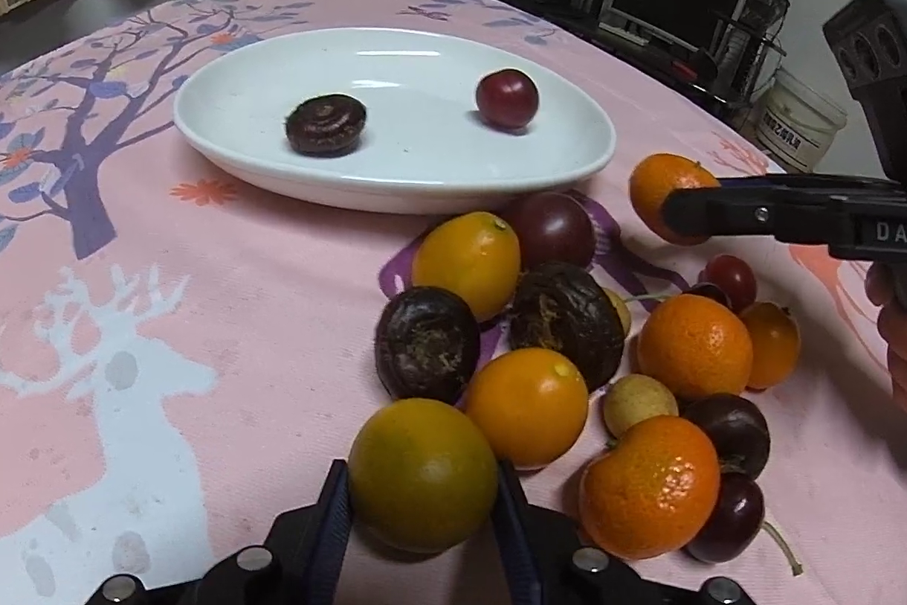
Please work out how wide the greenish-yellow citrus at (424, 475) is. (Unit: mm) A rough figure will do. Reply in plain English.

The greenish-yellow citrus at (424, 475) is roughly 35 mm across.

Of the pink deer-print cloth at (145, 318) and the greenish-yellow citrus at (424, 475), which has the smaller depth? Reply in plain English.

Weighing the pink deer-print cloth at (145, 318) against the greenish-yellow citrus at (424, 475) for camera distance, the nearer is the greenish-yellow citrus.

